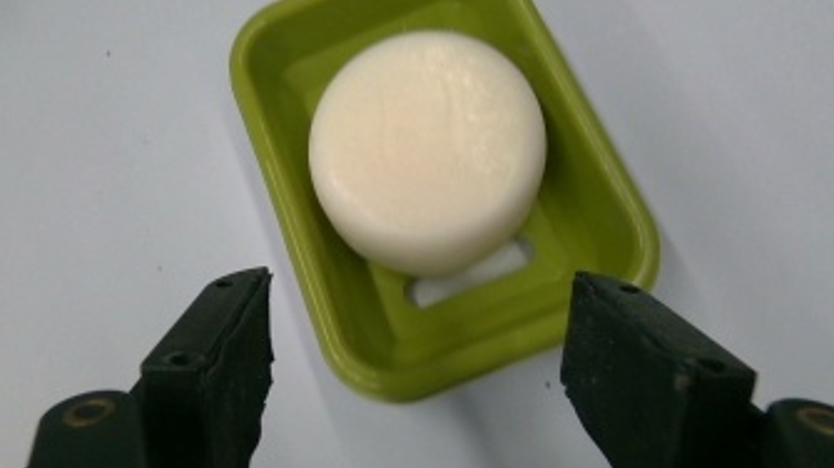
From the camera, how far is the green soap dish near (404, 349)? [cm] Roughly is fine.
The green soap dish near (404, 349) sits about 16 centimetres away.

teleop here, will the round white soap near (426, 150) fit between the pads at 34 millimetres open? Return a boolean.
false

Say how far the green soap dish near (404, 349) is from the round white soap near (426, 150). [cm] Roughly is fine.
Somewhere around 6 centimetres.

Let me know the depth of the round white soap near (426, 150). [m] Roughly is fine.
Somewhere near 0.14 metres.

